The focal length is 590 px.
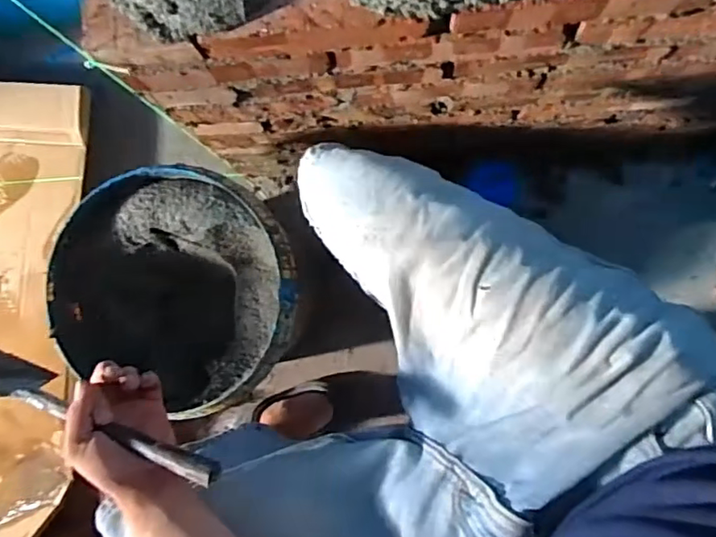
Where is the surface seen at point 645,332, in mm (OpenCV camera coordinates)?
(219, 49, 463)

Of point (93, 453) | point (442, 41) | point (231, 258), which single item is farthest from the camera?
point (231, 258)

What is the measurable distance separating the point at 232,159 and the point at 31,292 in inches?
16.85

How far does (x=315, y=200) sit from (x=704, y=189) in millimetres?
742

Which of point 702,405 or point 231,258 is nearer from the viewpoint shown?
point 702,405

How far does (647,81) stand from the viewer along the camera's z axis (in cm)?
71.5

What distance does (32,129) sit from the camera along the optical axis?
1.062 metres

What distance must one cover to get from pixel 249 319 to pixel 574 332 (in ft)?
1.542

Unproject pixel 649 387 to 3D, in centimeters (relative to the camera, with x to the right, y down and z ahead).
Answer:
(21.7, 8.9, 45.3)

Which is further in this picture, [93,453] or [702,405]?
[93,453]

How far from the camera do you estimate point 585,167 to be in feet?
3.441

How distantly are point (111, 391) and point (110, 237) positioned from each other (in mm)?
310

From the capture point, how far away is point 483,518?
46.1 centimetres

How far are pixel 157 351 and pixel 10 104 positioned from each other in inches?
23.06

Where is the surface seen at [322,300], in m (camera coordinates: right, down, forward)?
(-0.066, 0.059, 1.068)

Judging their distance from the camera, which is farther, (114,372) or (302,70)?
(302,70)

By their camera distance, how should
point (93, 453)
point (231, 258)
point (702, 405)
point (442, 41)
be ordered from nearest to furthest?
point (702, 405) → point (93, 453) → point (442, 41) → point (231, 258)

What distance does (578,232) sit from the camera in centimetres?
96.5

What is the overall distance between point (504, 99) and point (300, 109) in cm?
25.4

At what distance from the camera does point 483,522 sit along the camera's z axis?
45.8cm

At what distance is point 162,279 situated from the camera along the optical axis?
86.1 cm

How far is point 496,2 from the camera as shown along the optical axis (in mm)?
502

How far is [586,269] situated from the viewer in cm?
50.8
